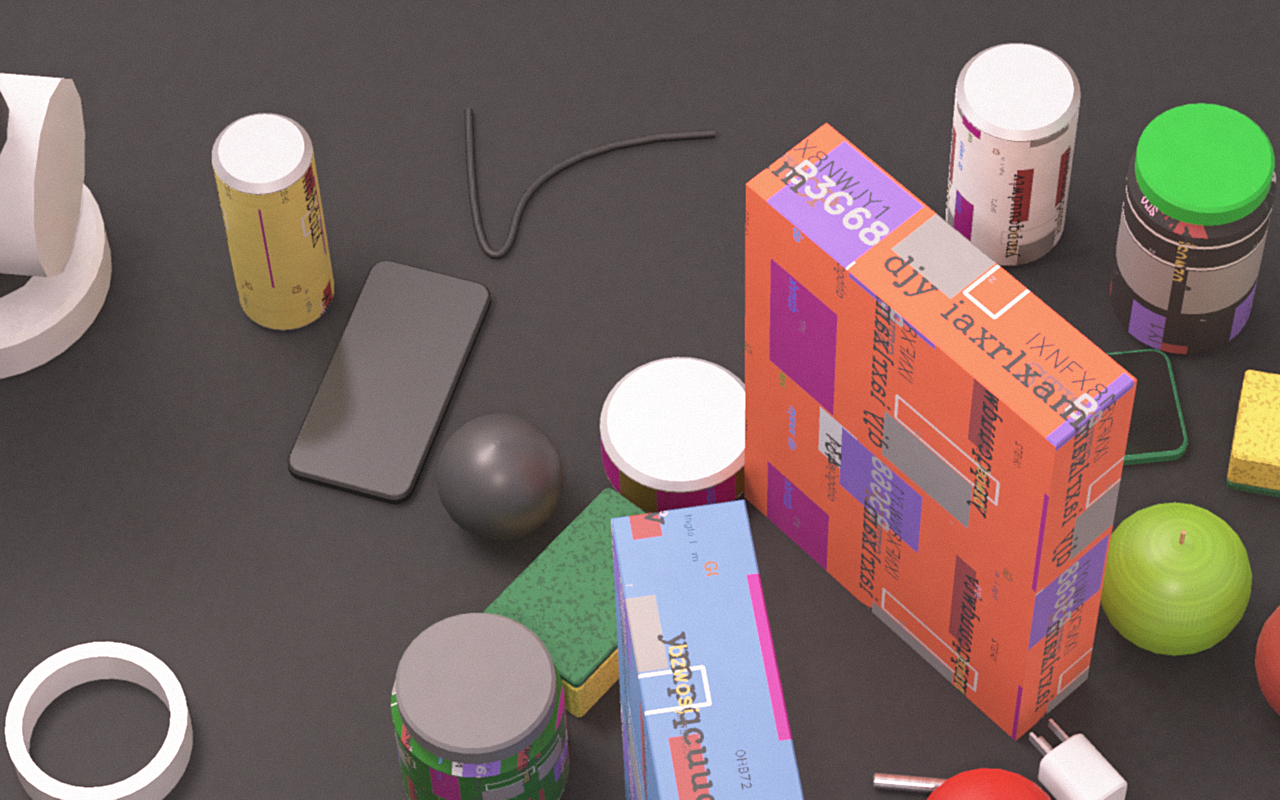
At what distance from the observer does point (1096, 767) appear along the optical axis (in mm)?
1832

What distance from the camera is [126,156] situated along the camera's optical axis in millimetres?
2089

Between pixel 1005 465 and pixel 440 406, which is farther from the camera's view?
pixel 440 406

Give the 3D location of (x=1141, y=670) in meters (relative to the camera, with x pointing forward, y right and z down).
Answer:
(1.892, 0.259, 0.140)

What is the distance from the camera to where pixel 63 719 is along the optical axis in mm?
1889

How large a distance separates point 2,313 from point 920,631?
0.528 metres

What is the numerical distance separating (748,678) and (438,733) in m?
0.245

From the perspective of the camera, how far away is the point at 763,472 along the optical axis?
1.914 m

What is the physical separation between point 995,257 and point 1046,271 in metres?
0.031

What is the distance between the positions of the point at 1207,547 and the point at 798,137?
0.380 meters

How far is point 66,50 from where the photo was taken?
2.132 meters

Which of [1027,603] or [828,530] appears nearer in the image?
[1027,603]

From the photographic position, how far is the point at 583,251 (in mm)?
2046

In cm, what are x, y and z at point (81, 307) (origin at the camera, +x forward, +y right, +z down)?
(200.1, -30.5, -5.1)

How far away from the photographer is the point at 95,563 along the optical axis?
194.1cm

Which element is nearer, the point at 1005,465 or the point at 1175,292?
the point at 1005,465

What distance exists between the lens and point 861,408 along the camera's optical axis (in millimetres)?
1772
